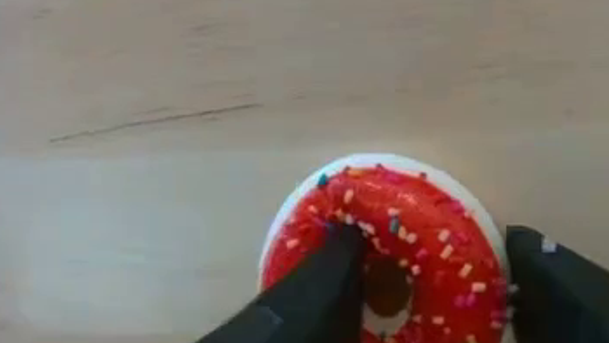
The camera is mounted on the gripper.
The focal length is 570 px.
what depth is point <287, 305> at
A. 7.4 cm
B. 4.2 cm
A
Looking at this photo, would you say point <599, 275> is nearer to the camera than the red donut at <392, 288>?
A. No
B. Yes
B
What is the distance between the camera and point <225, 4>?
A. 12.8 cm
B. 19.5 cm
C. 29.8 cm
A
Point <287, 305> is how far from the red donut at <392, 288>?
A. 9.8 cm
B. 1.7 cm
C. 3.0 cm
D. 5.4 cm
C
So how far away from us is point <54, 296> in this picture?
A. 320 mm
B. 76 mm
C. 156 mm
C
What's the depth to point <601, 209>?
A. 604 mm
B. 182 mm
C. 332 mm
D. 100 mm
D
